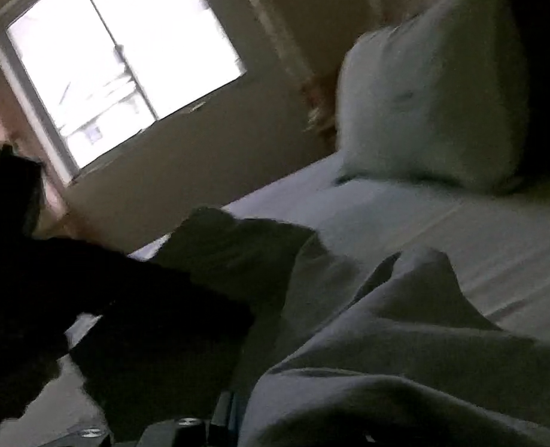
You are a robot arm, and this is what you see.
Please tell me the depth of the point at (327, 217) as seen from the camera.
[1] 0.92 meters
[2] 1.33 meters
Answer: [1] 0.92 meters
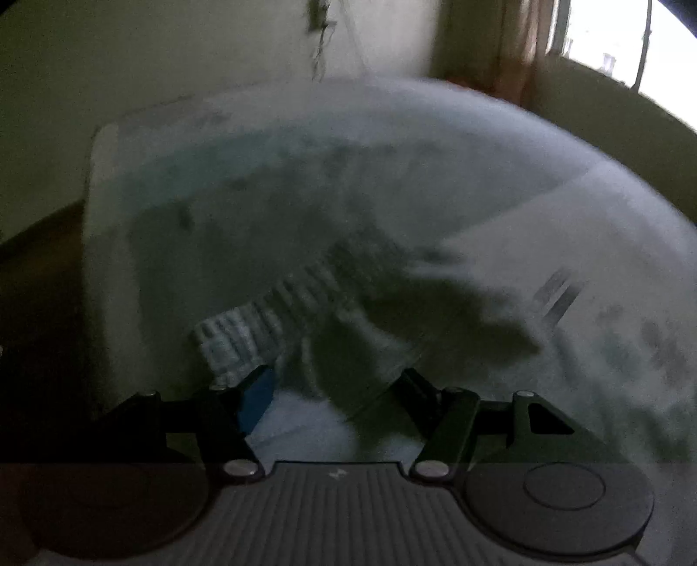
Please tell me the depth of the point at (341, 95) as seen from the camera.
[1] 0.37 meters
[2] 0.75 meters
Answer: [2] 0.75 meters
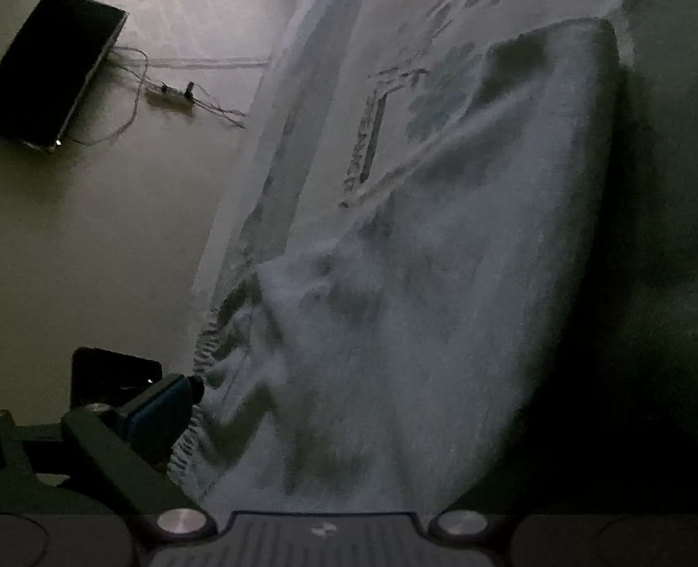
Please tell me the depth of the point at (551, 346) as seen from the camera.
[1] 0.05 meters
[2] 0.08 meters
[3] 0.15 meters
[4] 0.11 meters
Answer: [4] 0.11 meters
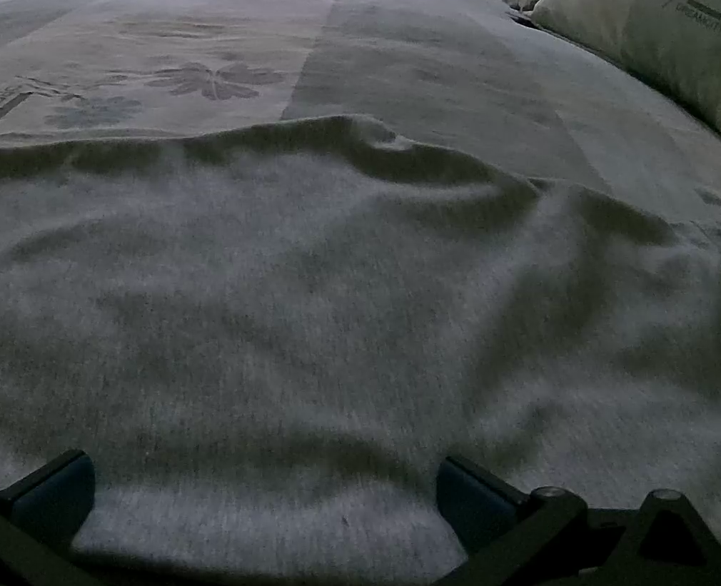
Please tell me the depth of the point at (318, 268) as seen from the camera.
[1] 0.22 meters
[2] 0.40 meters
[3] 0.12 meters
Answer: [1] 0.22 meters
